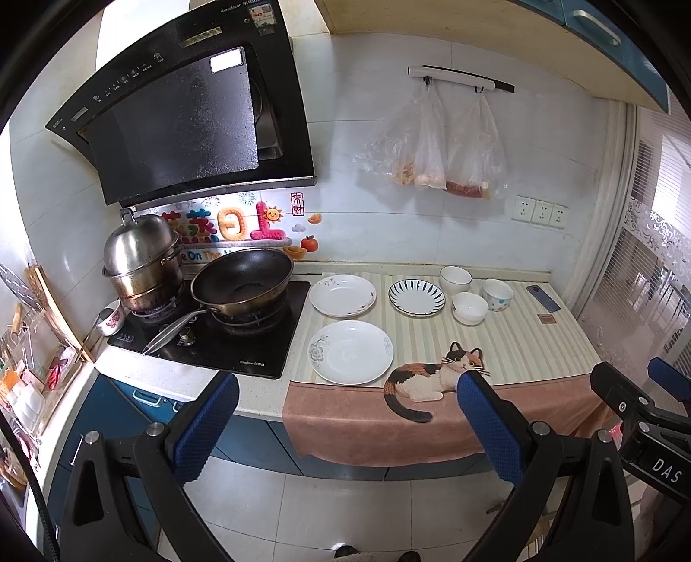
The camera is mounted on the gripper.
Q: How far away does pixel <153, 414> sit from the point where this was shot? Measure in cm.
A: Around 66.7 cm.
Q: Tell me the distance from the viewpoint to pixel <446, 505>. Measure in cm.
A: Around 80.3 cm.
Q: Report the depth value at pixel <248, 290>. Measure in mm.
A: Around 755 mm.
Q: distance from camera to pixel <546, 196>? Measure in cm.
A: Around 66.6 cm.
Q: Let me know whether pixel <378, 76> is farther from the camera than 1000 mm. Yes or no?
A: No.
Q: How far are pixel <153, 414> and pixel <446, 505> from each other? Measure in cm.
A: Around 122.3 cm.
